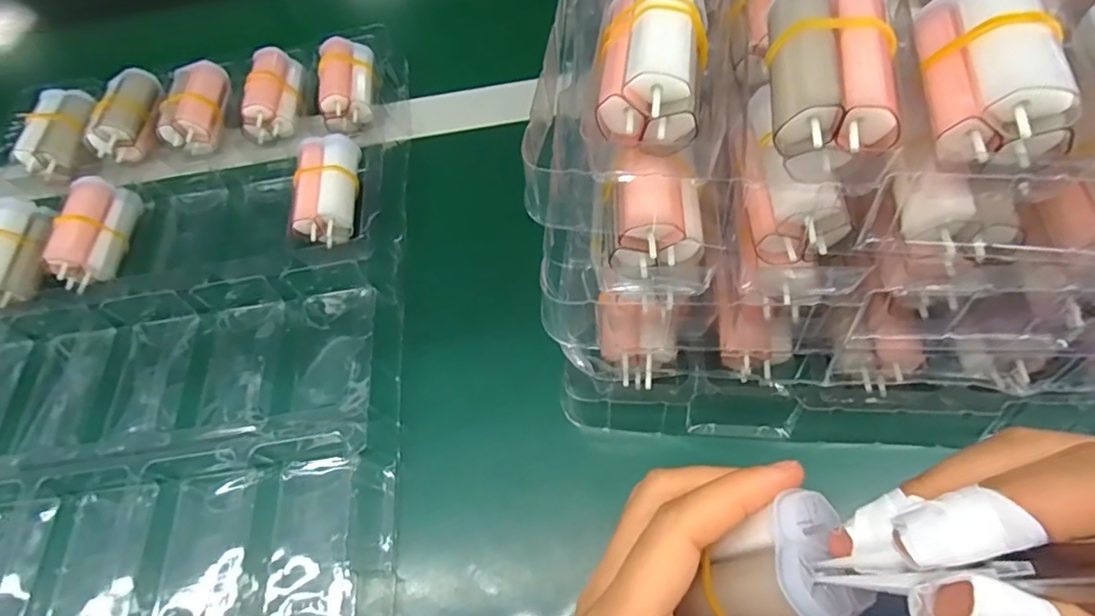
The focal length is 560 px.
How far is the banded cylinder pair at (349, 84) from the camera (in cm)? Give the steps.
Opposite edges: (346, 38), (344, 132)
Real size ≈ 6.4 cm
Size in pixels = √((346 − 344)² + (132 − 38)²) = 94 px
Depth = focal length × real size / size in pixels = 560 × 6.4 / 94 = 38.1 cm
